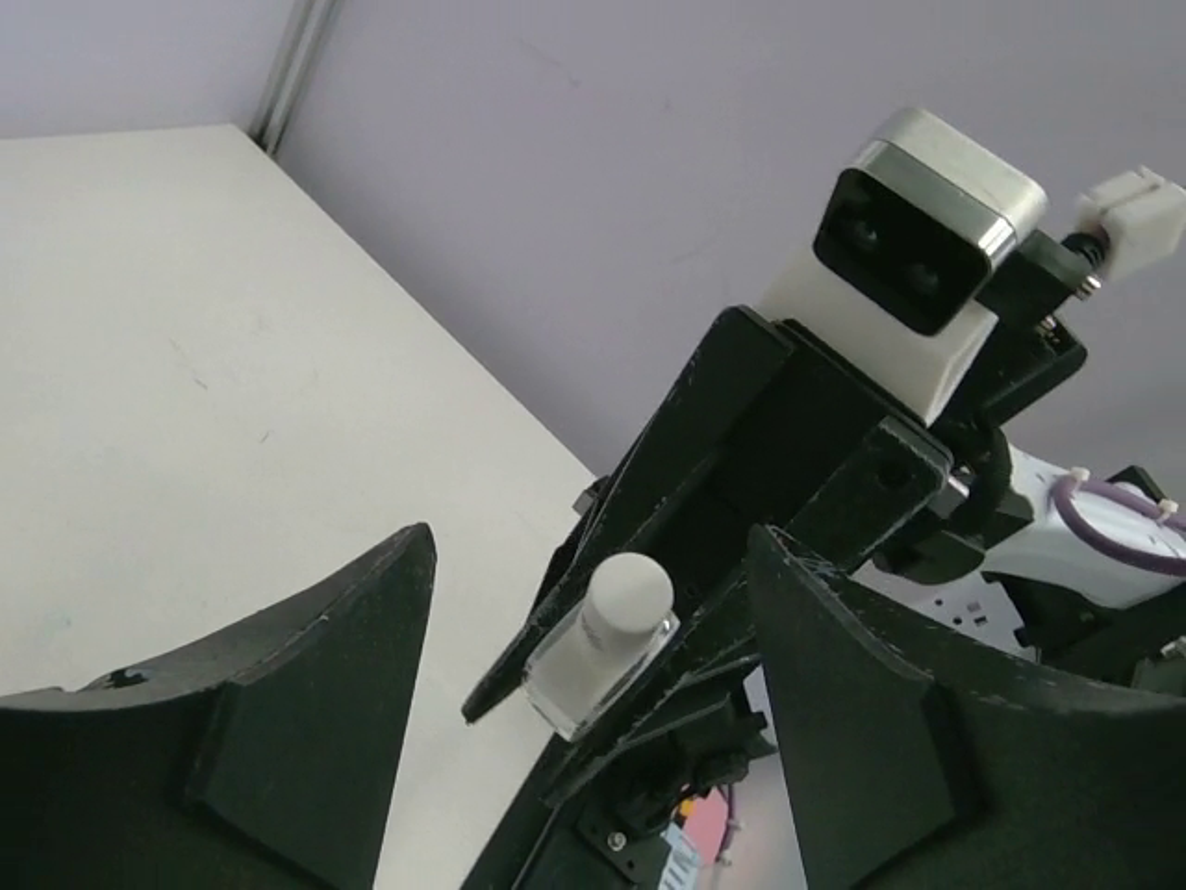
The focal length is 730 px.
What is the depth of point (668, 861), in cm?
58.7
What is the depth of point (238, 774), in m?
0.07
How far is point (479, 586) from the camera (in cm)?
64.4
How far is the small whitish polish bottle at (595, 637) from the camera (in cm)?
14.9
